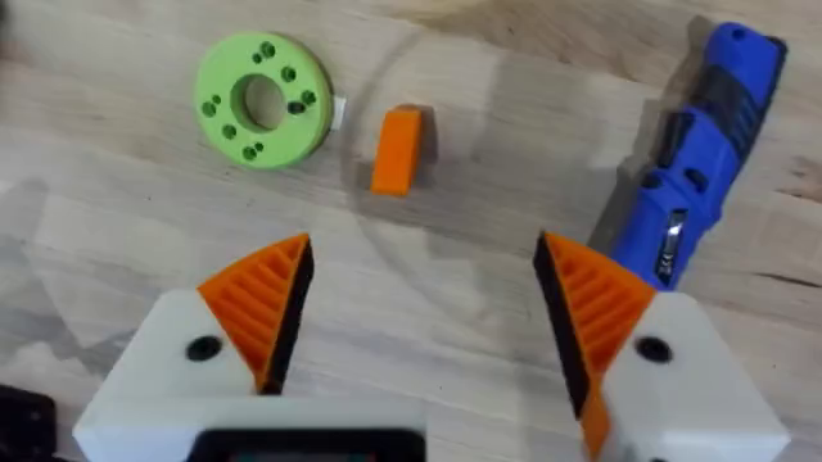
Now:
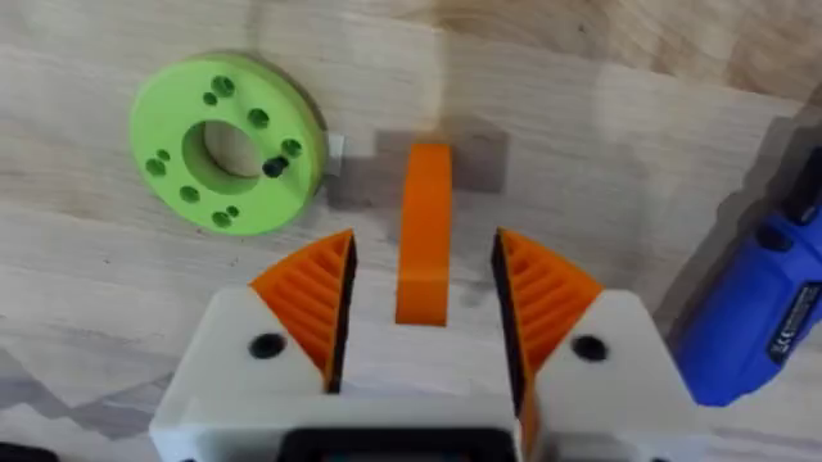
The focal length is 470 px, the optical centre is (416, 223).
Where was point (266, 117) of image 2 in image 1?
[294, 74]
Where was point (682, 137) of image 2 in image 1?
[585, 111]
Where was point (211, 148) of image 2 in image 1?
[249, 105]
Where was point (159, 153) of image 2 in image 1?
[213, 97]
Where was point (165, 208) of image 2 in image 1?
[206, 152]
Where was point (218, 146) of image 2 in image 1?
[255, 104]
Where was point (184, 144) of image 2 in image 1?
[232, 92]
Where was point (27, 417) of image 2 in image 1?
[40, 358]
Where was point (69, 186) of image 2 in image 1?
[137, 132]
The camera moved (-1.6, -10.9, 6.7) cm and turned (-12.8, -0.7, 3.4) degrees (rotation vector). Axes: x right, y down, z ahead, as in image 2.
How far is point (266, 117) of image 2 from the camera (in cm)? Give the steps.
Same point in image 1: (294, 74)
Lens distortion: small
With the camera's turn undone = (294, 74) rotated by (12.8, 0.7, -3.4) degrees = (275, -43)
Disparity in y = -43 - 117 = -160 px
Pixels from centre = -43 - 223 = -266 px
Depth = (focal length * move down - pixels from centre * move ahead) / disparity = (470 * (-10.9) - (-266) * 6.7) / (-160) = (-5123 - (-1782.2)) / (-160) = -3340.8 / (-160) = 20.9 cm
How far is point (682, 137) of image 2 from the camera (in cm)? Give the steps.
Same point in image 1: (585, 111)
Lens distortion: small
With the camera's turn undone = (585, 111) rotated by (12.8, 0.7, -3.4) degrees = (596, -20)
Disparity in y = -20 - 137 = -157 px
Pixels from centre = -20 - 223 = -243 px
Depth = (focal length * move down - pixels from centre * move ahead) / disparity = (470 * (-10.9) - (-243) * 6.7) / (-157) = (-5123 - (-1628.1)) / (-157) = -3494.9 / (-157) = 22.3 cm
